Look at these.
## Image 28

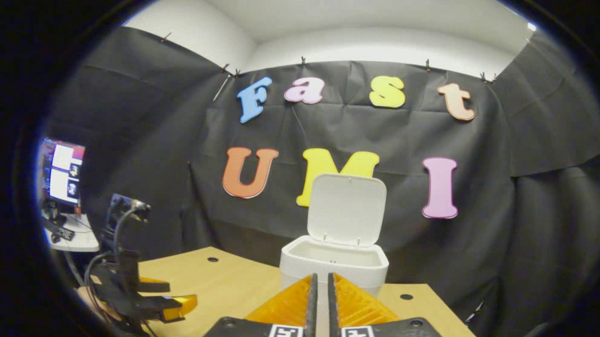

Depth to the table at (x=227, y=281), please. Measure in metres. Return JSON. {"value_m": 0.588}
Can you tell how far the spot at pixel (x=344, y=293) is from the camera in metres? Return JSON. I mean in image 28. {"value_m": 0.103}
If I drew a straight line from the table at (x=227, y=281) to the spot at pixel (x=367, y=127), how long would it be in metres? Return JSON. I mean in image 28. {"value_m": 0.980}
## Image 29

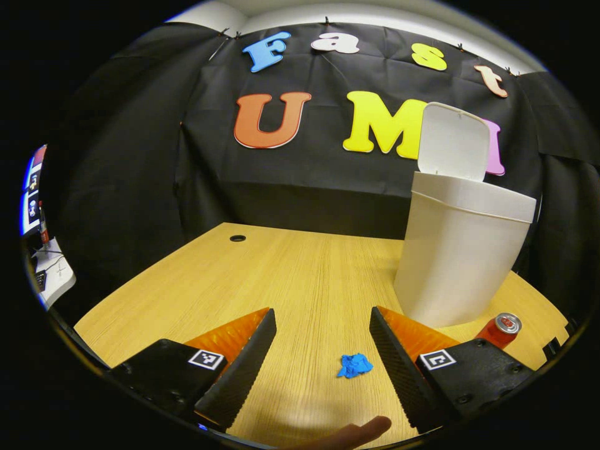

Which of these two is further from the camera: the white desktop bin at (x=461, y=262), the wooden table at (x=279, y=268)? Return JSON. {"value": "wooden table"}
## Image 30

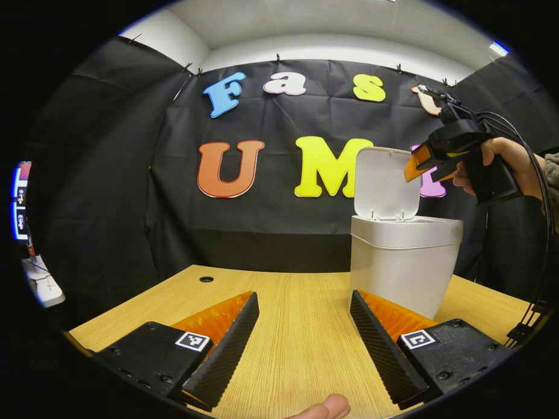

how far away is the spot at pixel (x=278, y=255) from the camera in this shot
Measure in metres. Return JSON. {"value_m": 0.721}
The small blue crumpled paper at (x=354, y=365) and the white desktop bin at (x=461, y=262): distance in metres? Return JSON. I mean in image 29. {"value_m": 0.203}
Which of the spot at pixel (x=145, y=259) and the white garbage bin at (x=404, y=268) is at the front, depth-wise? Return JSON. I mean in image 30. {"value": "white garbage bin at (x=404, y=268)"}
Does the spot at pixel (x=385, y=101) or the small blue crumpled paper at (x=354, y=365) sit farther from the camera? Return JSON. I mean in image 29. {"value": "spot at pixel (x=385, y=101)"}
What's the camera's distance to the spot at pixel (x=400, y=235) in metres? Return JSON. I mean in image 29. {"value_m": 0.674}
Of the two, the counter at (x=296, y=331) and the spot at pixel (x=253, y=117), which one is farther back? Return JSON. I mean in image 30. {"value": "spot at pixel (x=253, y=117)"}
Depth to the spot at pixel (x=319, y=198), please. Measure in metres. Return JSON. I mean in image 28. {"value_m": 0.484}
